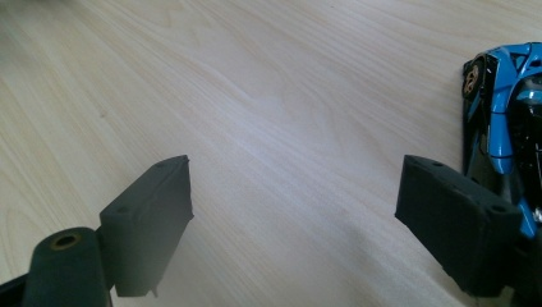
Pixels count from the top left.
> How far apart are point (104, 35) and point (425, 206) in real space, point to point?
It comes to 0.277 m.
> At what distance from the camera does point (474, 172) appear?
0.136 m or so.
> Quick one: depth of point (104, 35)?
Depth: 0.242 m.
